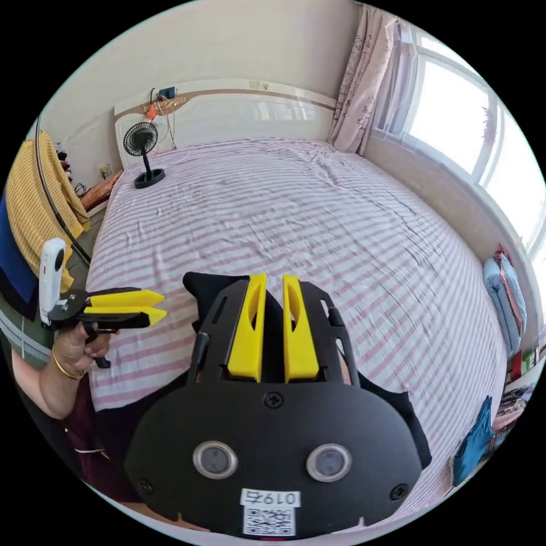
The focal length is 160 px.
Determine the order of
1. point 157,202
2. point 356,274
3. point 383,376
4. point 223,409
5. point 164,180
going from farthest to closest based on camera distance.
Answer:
1. point 164,180
2. point 157,202
3. point 356,274
4. point 383,376
5. point 223,409

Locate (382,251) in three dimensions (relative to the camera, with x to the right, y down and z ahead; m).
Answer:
(0.399, -0.101, 0.510)

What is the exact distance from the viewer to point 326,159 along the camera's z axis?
1075 mm

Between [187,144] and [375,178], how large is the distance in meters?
1.619

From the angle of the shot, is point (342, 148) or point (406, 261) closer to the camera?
point (406, 261)

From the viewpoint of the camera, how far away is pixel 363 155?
4.740 ft

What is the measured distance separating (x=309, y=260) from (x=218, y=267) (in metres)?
0.252

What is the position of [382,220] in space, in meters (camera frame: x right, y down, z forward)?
(0.515, -0.274, 0.636)

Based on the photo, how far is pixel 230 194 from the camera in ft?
2.009

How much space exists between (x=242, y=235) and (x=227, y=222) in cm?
8.2

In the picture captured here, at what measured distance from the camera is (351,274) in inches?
17.06

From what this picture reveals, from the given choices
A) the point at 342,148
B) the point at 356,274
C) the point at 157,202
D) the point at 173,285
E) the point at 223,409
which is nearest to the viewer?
the point at 223,409

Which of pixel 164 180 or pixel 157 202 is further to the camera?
pixel 164 180

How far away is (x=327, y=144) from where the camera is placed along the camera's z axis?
1427 mm

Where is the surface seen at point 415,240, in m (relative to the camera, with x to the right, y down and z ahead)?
(0.681, -0.181, 0.585)

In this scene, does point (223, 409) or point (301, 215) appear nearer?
point (223, 409)

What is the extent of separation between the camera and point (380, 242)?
21.19 inches

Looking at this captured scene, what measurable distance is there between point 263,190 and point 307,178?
0.314 meters

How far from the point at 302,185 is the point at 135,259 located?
78.7 centimetres

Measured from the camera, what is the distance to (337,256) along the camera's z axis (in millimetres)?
471

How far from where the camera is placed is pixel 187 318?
1.066 ft

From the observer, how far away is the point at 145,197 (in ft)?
1.933

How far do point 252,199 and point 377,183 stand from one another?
1.030m
